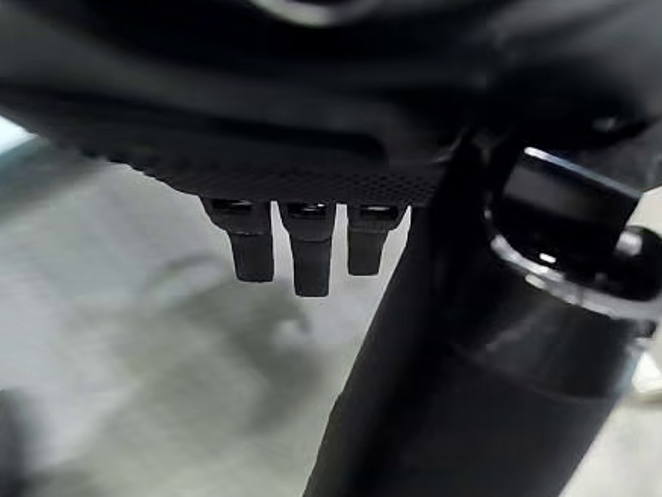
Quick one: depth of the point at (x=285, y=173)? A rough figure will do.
3 inches.
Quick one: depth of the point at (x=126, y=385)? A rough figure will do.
20 inches.
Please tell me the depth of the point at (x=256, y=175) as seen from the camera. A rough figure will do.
3 inches.
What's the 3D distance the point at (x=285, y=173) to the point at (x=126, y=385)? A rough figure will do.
20 inches.
